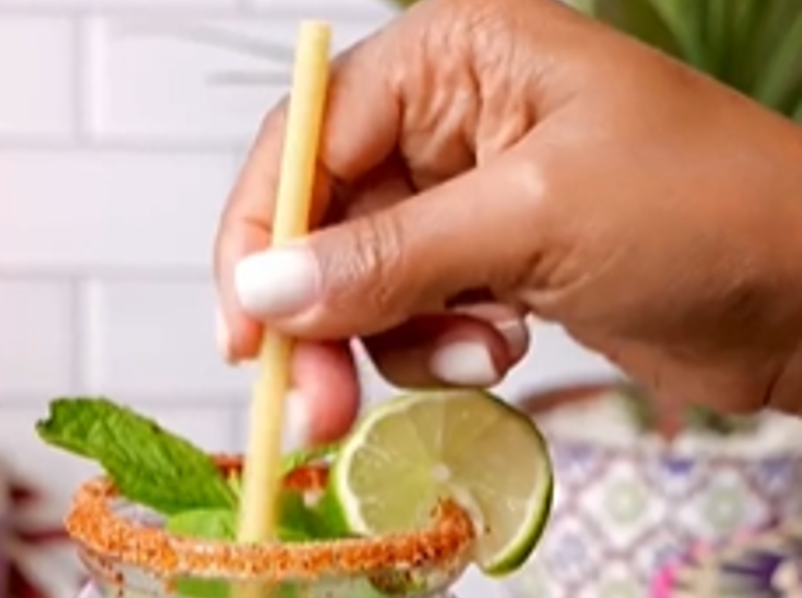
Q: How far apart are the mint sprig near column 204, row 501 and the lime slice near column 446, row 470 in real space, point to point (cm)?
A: Around 4.2 centimetres
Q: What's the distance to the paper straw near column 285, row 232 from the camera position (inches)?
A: Around 21.4 inches
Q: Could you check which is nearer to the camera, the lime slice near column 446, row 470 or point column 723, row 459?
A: The lime slice near column 446, row 470
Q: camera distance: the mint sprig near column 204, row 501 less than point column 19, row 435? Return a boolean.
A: True
